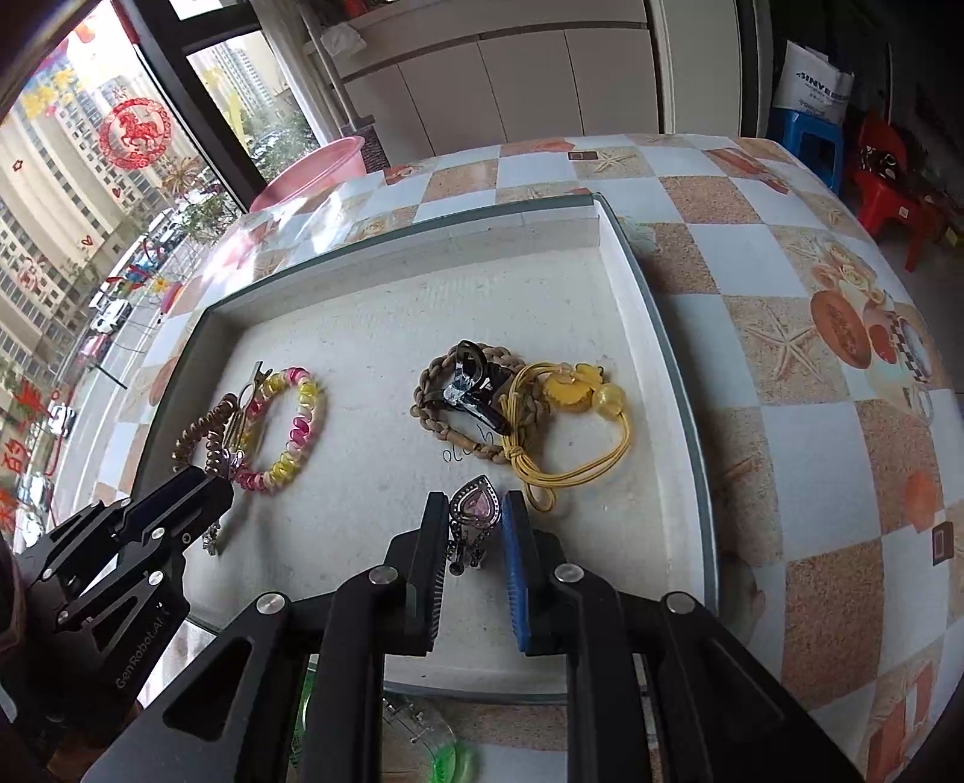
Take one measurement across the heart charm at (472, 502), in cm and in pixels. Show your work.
True size ≈ 1.8 cm
Endpoints: (462, 487), (489, 527)
Apparent size = sqrt((489 - 462)^2 + (527 - 487)^2) = 48 px
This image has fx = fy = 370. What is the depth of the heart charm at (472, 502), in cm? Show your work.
Distance from the camera = focal length * true size / apparent size = 370 * 1.8 / 48 = 13.9 cm
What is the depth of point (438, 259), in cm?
20.3
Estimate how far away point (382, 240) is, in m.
0.194
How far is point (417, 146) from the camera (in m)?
1.158
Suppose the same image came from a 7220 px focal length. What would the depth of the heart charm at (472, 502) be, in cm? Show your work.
Distance from the camera = focal length * true size / apparent size = 7220 * 1.8 / 48 = 270.8 cm
